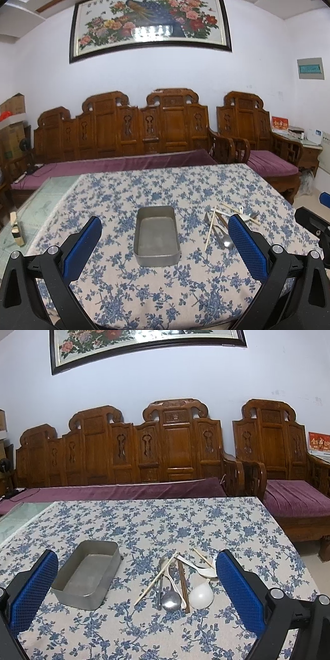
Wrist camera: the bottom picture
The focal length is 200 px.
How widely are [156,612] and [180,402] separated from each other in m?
1.448

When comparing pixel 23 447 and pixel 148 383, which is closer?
pixel 148 383

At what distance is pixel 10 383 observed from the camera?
1450 mm

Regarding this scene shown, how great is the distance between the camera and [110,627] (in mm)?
318

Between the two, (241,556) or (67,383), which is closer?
(241,556)

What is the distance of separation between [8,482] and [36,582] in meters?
2.180

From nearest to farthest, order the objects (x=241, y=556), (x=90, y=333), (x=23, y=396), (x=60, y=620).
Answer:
1. (x=60, y=620)
2. (x=241, y=556)
3. (x=90, y=333)
4. (x=23, y=396)

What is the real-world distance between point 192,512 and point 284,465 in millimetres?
1121

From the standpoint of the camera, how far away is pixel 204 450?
1469mm

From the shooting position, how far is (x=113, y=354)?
1.324m

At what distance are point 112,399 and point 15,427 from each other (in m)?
1.256

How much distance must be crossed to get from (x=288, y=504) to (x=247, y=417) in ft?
2.618

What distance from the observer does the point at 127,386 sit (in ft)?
4.683

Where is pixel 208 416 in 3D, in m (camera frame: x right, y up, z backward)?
(0.362, 0.620, -1.449)

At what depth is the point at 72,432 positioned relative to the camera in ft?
5.179

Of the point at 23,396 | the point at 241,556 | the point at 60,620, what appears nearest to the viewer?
the point at 60,620

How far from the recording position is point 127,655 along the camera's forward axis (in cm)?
25.7

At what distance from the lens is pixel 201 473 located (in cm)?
148.6

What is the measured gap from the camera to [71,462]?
1.612 meters

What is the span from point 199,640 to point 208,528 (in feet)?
1.350

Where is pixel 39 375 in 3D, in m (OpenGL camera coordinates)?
(-1.233, 1.259, -1.416)

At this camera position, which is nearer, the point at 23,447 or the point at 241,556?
the point at 241,556

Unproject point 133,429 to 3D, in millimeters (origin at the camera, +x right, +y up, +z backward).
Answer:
(-249, 531, -1515)
